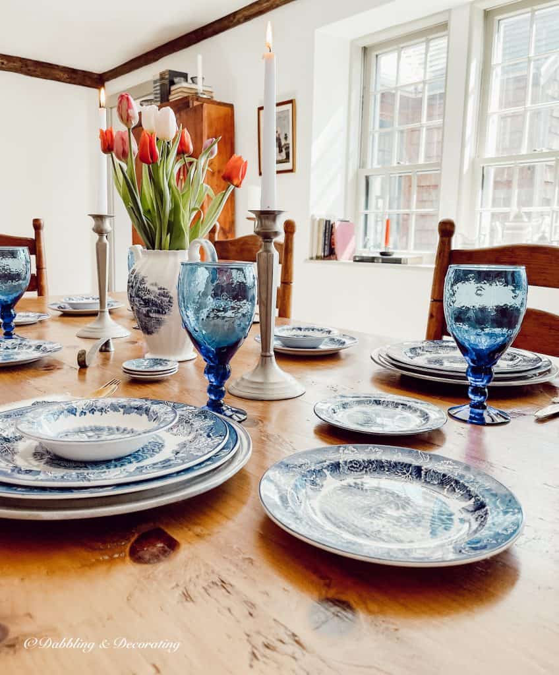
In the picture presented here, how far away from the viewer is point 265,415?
705mm

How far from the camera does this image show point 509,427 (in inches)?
26.5

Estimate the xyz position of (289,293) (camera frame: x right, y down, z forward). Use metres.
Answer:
(0.03, -0.13, 1.72)

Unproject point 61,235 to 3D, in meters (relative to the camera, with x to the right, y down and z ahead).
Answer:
(-2.15, -1.00, 5.62)

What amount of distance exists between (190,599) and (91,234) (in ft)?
19.6

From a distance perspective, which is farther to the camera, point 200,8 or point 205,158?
point 200,8

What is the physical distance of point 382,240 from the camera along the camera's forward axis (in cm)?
374

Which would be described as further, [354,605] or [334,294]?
[334,294]

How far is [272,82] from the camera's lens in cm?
76

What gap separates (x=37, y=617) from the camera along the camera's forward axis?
0.32 metres

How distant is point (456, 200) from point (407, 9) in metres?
1.09

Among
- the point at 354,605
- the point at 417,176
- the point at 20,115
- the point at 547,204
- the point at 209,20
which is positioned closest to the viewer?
the point at 354,605

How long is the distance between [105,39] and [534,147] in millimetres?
3559

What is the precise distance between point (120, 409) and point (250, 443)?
129 mm

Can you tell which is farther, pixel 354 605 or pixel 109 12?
pixel 109 12

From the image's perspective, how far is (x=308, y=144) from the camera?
12.1 feet

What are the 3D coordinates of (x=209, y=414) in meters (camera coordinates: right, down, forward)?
(-0.07, 0.08, 0.58)

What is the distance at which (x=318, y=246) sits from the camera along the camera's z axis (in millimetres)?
3754

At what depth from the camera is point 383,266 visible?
3344 mm

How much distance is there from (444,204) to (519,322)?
8.95 feet

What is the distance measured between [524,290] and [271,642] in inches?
20.0

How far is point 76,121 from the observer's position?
5625 millimetres

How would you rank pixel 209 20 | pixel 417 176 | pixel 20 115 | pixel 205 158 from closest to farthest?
pixel 205 158
pixel 417 176
pixel 209 20
pixel 20 115
